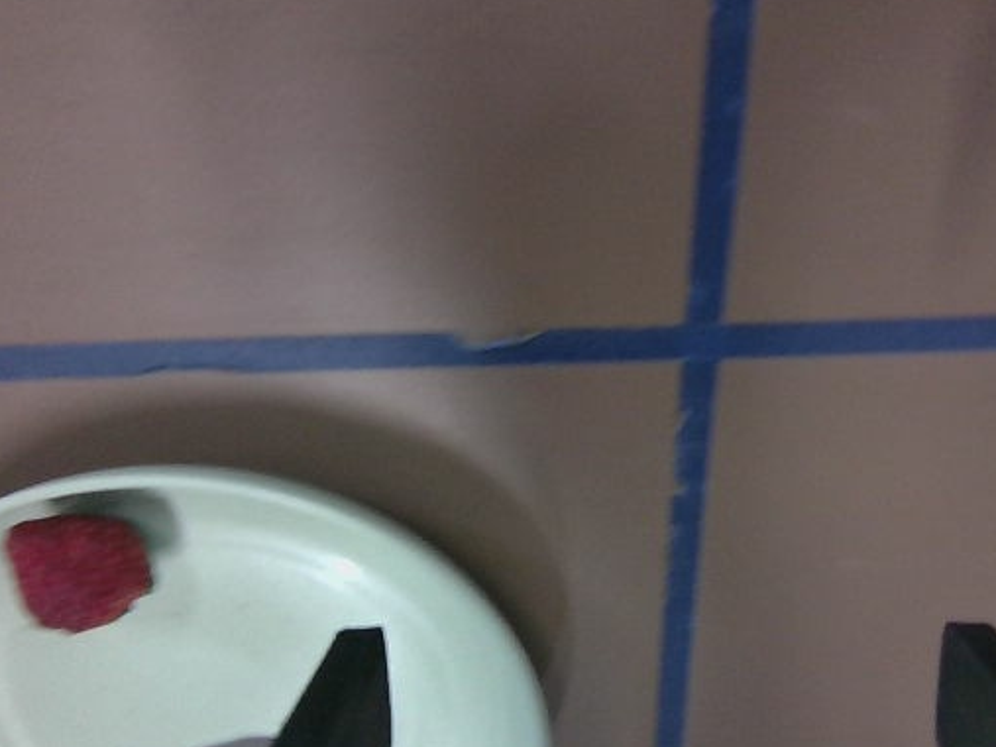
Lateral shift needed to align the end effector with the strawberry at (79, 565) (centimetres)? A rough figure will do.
15 cm left

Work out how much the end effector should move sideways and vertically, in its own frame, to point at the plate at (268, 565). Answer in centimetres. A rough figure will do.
10 cm left, 2 cm down

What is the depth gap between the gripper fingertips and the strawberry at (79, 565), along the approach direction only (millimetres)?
about 72 mm

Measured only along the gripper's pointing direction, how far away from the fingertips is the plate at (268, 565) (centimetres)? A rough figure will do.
about 9 cm

